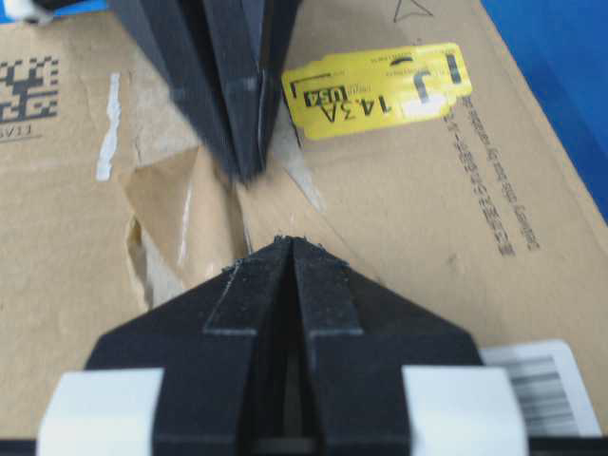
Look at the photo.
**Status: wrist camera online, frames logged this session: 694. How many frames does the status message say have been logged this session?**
The status message says 694 frames have been logged this session.

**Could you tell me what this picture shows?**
A close-up view shows dark gripper fingers in front of brown cardboard with a torn, raised flap, a yellow sticker, printed text and a white barcode label, with some blue at the edges.

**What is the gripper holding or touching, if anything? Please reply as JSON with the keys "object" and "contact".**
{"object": "brown cardboard", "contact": "appears to be at or touching a torn, raised flap, but a firm grip isn't clear"}

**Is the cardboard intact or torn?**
The cardboard is torn, with a piece of it sticking up.

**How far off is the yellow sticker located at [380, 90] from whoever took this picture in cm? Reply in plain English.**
Looking through the camera, the yellow sticker located at [380, 90] is about 19.9 cm away.

